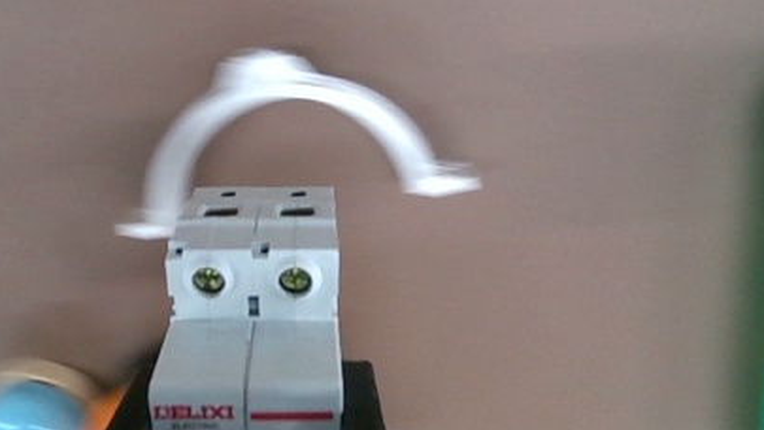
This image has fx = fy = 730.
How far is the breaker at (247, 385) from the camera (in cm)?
13.2
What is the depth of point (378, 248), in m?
0.345
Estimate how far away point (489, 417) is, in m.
0.375
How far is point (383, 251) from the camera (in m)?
0.346
